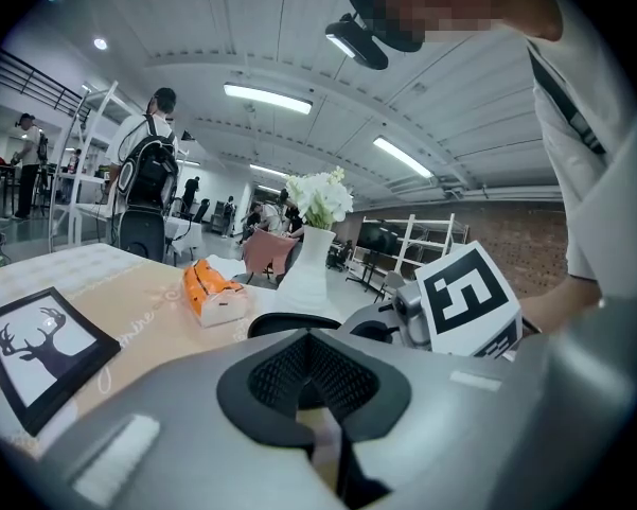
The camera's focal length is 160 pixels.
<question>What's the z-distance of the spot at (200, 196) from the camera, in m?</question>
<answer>About 4.50 m.</answer>
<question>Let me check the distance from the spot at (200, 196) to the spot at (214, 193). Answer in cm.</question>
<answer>About 53 cm.</answer>
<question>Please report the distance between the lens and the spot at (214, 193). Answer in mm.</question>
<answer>About 4610 mm.</answer>
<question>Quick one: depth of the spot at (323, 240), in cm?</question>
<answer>About 28 cm.</answer>
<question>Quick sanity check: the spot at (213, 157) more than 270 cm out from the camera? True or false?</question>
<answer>True.</answer>
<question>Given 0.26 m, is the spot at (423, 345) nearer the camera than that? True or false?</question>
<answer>True.</answer>
